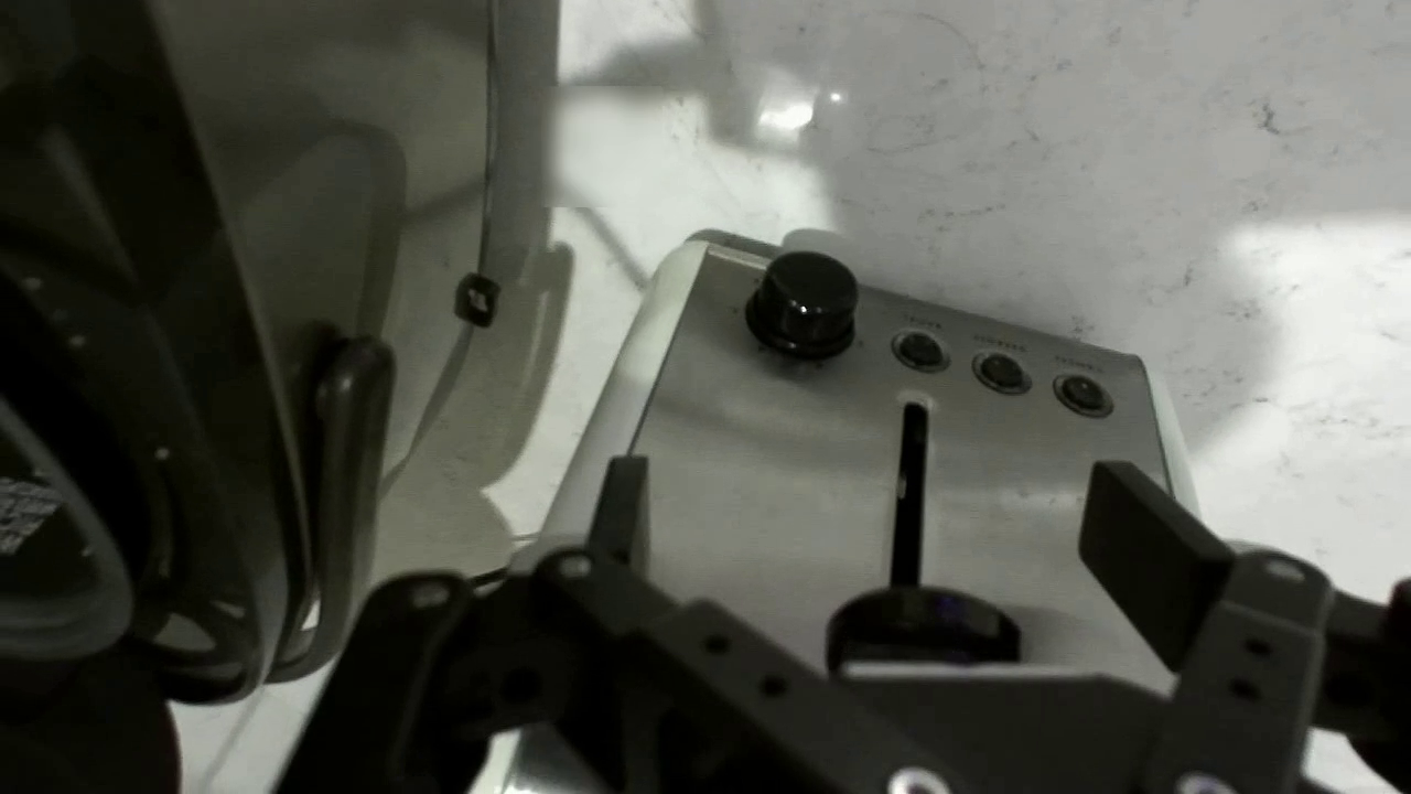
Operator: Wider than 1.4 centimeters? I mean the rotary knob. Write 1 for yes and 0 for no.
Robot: 1
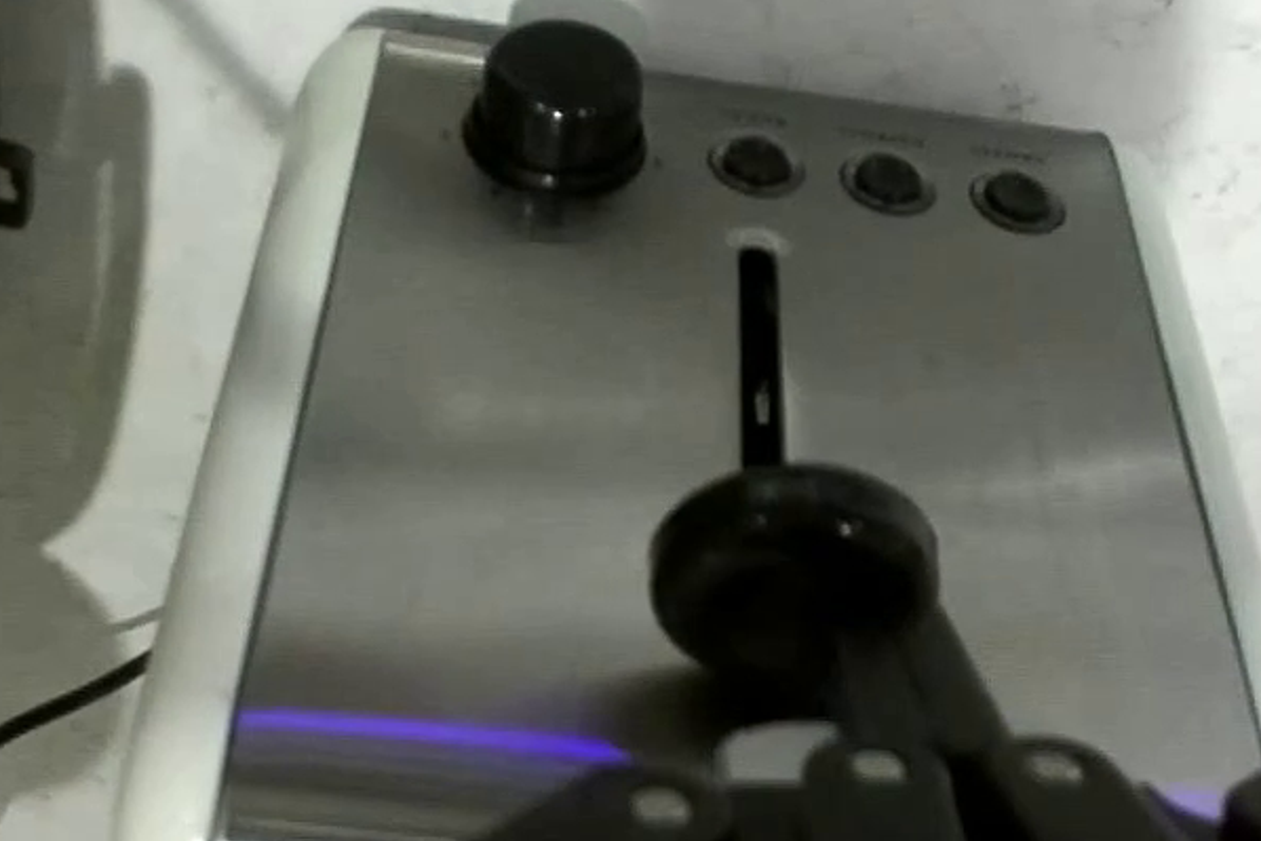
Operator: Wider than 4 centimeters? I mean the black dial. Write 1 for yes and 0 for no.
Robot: 0
